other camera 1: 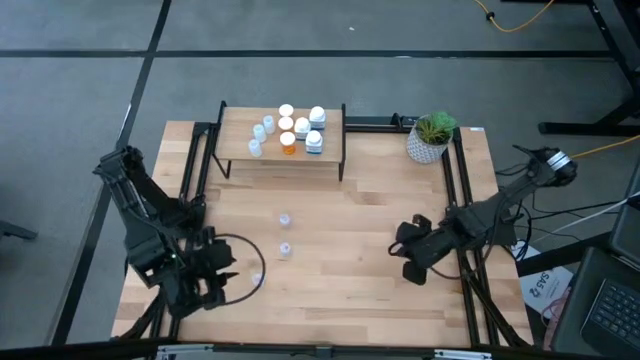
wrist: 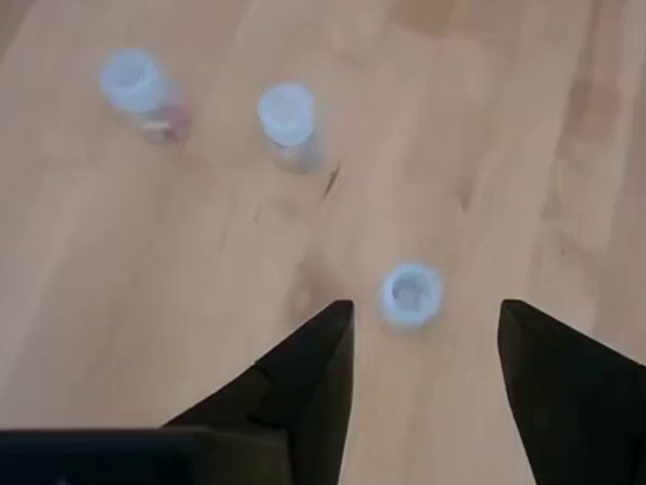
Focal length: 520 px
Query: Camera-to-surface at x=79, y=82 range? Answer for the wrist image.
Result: 36.3 centimeters
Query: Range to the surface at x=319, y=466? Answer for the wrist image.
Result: 7.4 centimeters
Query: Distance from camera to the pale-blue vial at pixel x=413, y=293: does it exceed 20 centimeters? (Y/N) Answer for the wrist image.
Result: Y
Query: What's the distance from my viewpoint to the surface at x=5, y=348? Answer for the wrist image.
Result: 32.8 centimeters
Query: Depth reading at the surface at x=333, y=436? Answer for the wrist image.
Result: 8.4 centimeters
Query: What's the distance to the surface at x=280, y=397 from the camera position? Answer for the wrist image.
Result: 6.7 centimeters
